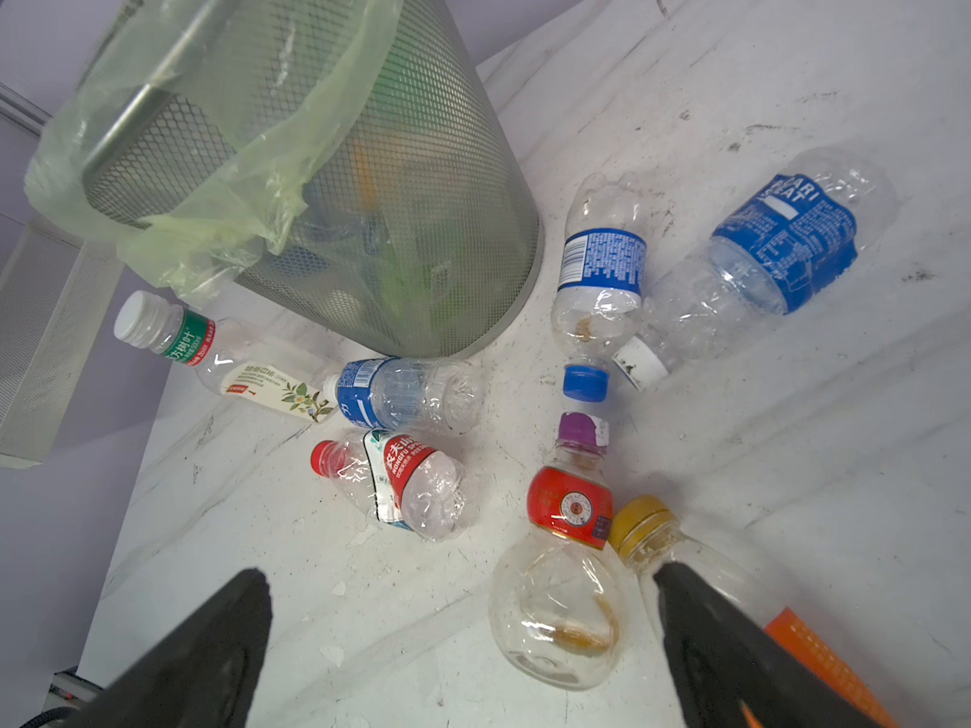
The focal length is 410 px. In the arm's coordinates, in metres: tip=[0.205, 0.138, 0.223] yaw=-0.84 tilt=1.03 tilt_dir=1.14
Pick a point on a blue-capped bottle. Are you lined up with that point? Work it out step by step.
Blue-capped bottle: pixel (604, 251)
Spot straight below the gripper: (630, 569)
Offset right in the picture ~ 0.020 m (measured in the arm's xy plane; from this camera angle, the point appears left of the landing spot)
Offset up in the picture ~ 0.187 m
Picture right, in the arm's axes = (cos(yaw), sin(yaw)) = (cos(-0.84), sin(-0.84)) = (0.667, -0.745)
Picture up, in the arm's axes = (-sin(yaw), cos(yaw)) = (0.745, 0.667)
Move = offset right * picture right + offset up * picture up = 0.020 * (0.667, -0.745) + 0.187 * (0.745, 0.667) = (0.153, 0.110) m
Goal = tip + move = (0.205, 0.138) + (0.153, 0.110) = (0.358, 0.248) m
Distance to move = sqrt(0.153**2 + 0.110**2) = 0.188 m
Lined up (within 0.02 m)? 0.188 >= 0.02, so no
